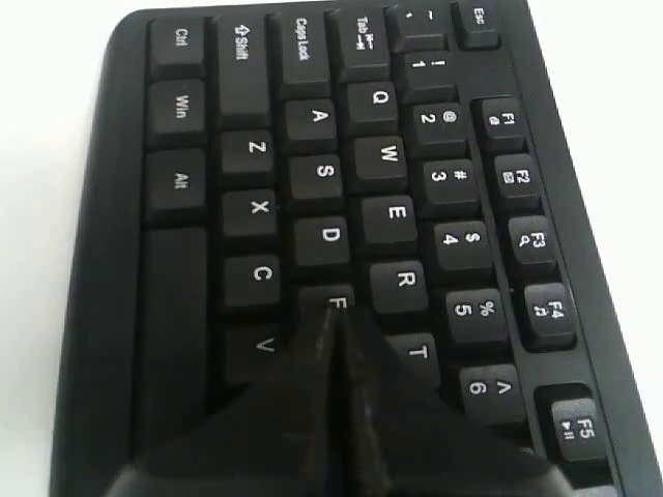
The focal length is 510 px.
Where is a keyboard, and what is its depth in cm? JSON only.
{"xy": [300, 155], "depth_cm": 14.9}
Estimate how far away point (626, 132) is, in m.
0.18
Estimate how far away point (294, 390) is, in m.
0.08
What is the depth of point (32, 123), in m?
0.17
